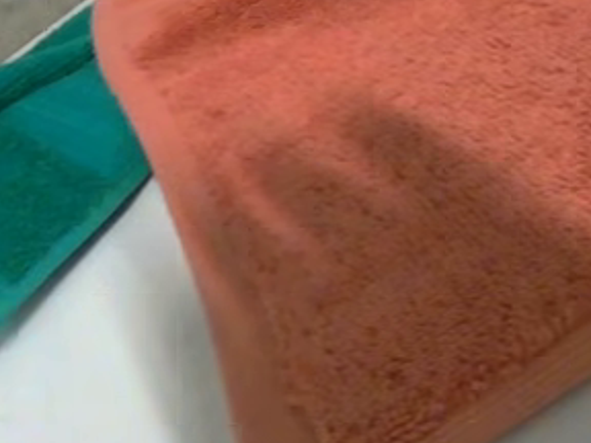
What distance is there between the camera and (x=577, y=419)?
138mm

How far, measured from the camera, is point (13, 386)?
0.243 meters

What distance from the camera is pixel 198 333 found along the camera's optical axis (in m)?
0.212

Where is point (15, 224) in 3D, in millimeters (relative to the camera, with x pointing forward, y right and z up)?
(276, -95, -1)

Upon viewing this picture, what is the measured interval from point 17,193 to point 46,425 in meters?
0.094

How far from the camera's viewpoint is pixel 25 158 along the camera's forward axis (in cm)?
29.1

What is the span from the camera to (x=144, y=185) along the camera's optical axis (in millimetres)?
291

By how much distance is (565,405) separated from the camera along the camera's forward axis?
0.465 feet

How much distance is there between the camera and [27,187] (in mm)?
284

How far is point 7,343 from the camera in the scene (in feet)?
0.866

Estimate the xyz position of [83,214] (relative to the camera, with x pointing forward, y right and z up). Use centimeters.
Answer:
(27.7, -7.2, 0.3)

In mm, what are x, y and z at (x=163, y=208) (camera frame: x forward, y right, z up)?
(271, -44, 5)

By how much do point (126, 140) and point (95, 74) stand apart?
0.041m

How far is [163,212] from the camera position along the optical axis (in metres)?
0.269
